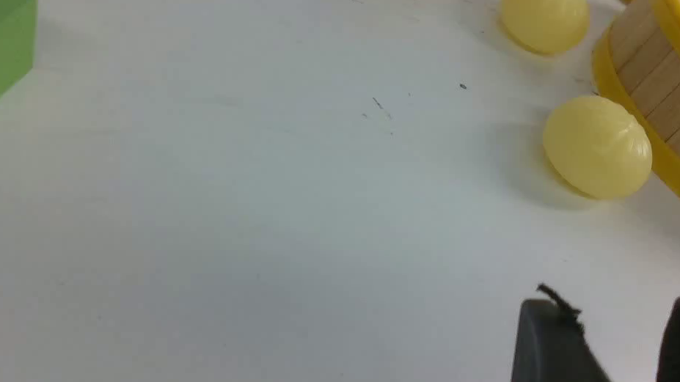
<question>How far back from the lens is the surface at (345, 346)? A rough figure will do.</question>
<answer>22 centimeters</answer>
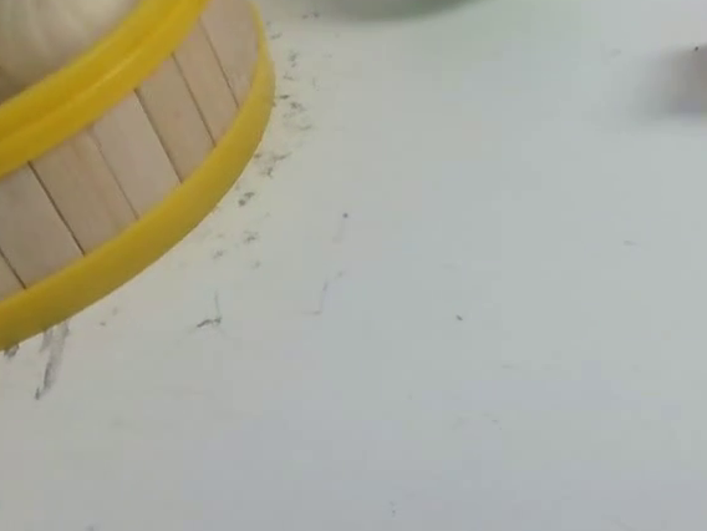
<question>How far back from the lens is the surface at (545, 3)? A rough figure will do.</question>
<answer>40 centimeters</answer>
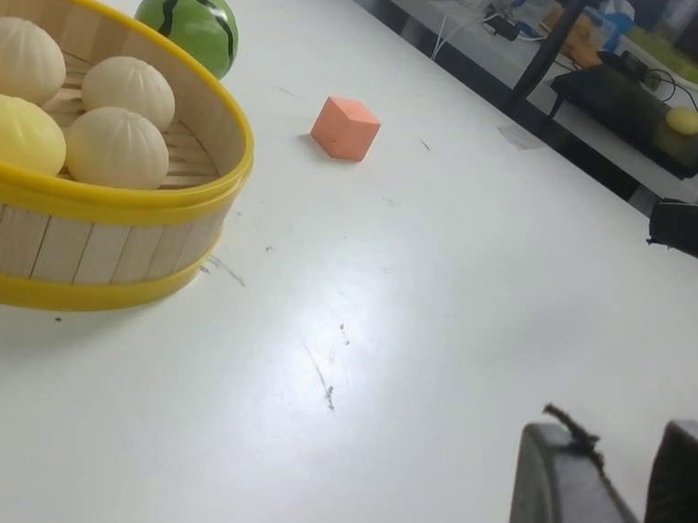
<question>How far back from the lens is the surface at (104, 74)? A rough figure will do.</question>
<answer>45 centimeters</answer>
